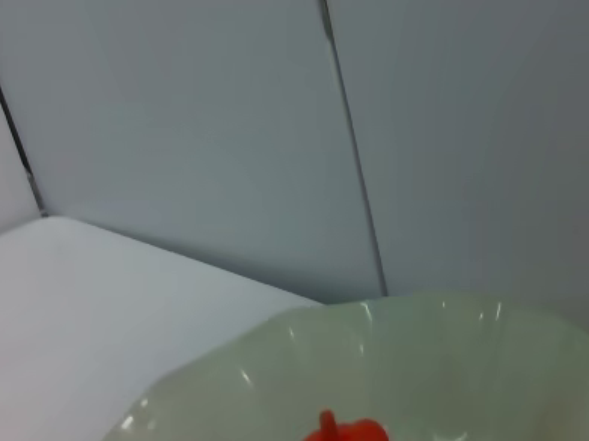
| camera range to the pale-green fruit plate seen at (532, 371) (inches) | 15 |
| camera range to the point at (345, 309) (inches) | 18 |
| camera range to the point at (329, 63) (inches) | 19 |
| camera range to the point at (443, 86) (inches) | 17 |
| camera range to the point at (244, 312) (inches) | 23 |
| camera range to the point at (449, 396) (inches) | 16 |
